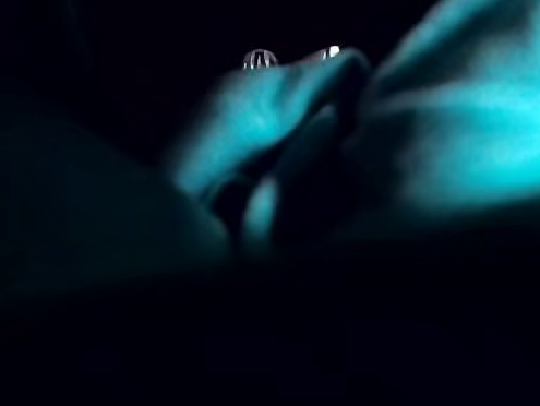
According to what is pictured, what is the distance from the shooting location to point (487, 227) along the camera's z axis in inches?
2.71

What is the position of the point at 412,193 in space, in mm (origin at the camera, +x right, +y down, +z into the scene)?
(29, -2, 71)

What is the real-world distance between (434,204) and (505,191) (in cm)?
1.3

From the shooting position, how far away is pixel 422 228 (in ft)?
0.231

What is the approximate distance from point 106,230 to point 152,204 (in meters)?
0.011

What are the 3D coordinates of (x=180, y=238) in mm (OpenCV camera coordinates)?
(-19, 7, 71)

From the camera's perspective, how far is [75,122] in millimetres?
87

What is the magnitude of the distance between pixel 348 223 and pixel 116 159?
54 mm

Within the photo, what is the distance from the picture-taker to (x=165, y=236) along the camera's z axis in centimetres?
7.0

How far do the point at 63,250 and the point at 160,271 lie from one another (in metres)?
0.020

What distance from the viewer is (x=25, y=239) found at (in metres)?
0.069

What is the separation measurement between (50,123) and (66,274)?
0.042 m

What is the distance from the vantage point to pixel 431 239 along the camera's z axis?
7.0 cm

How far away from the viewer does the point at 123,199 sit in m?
0.074

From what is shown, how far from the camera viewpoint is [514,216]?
0.223ft

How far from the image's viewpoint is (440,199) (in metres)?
0.070

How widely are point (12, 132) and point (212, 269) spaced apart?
0.062 meters

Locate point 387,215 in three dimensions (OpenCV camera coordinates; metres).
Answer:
(0.024, 0.003, 0.072)
